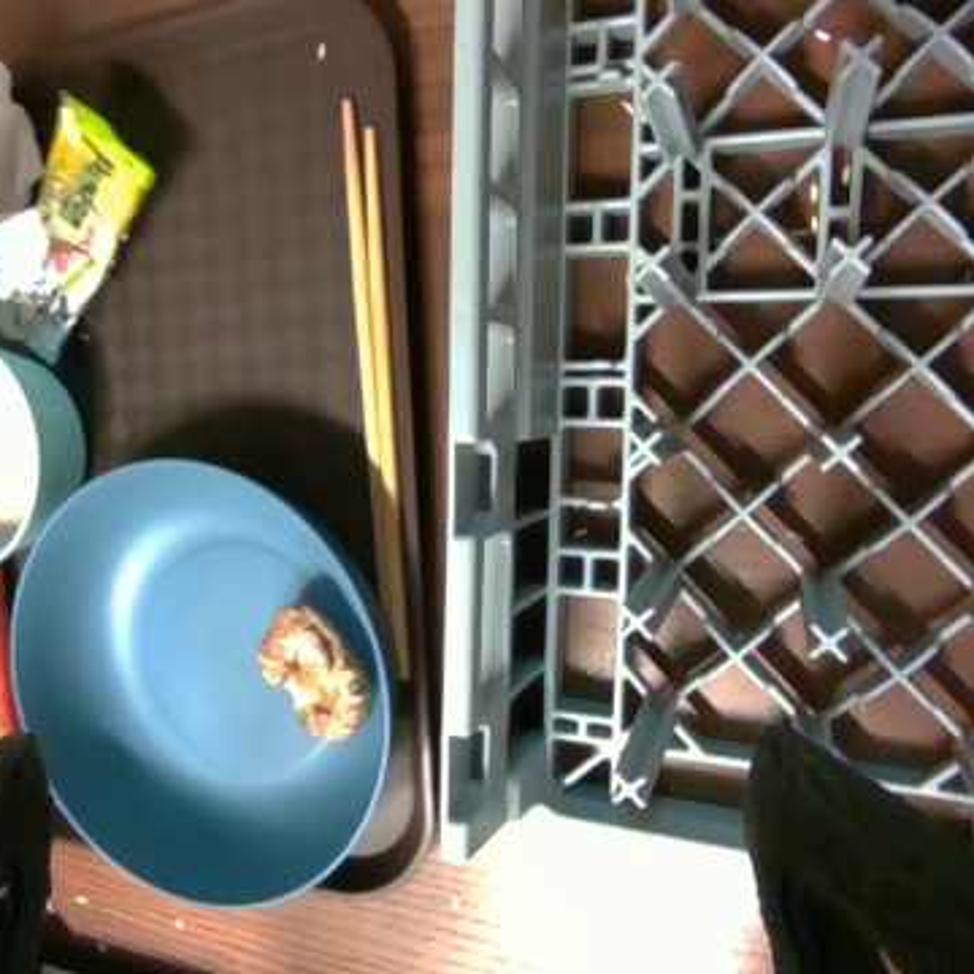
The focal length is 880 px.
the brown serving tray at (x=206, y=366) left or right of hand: left
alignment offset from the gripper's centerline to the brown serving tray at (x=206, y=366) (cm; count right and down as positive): -10, 5
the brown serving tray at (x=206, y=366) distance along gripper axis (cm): 33
